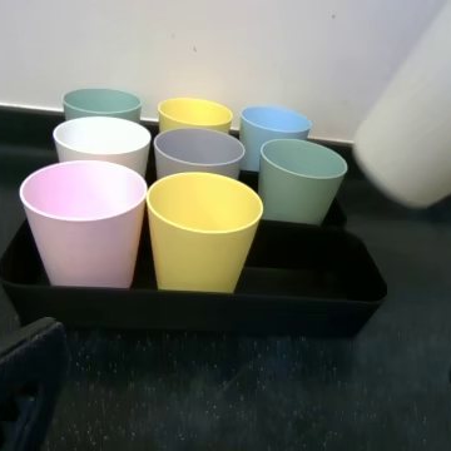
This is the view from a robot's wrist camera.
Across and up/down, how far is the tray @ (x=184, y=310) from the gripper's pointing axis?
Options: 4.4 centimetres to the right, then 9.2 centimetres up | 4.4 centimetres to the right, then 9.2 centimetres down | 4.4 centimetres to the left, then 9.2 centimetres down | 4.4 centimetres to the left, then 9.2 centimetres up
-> 4.4 centimetres to the left, then 9.2 centimetres down
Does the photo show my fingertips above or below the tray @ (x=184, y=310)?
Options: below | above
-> below
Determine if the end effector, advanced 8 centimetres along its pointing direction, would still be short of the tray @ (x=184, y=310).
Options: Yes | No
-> Yes
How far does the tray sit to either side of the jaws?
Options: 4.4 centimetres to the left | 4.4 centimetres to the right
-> 4.4 centimetres to the left
